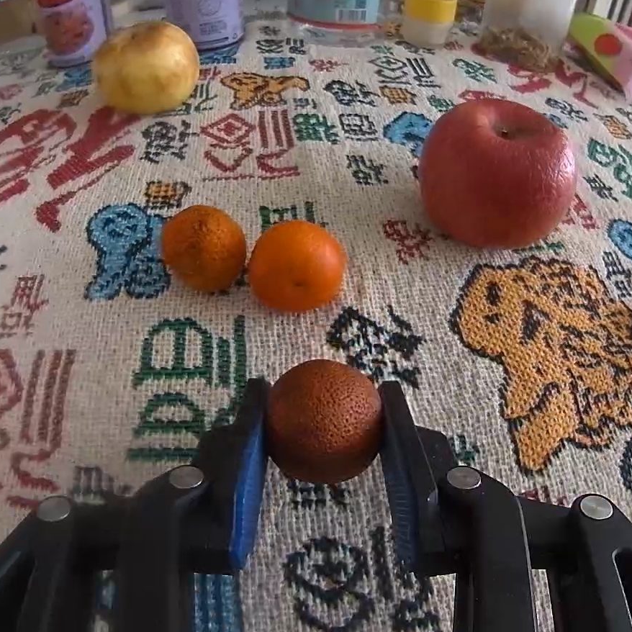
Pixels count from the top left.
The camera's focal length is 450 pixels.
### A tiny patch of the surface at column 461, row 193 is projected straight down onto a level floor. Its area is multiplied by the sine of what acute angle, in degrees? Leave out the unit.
9

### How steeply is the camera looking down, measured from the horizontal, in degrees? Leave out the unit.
56

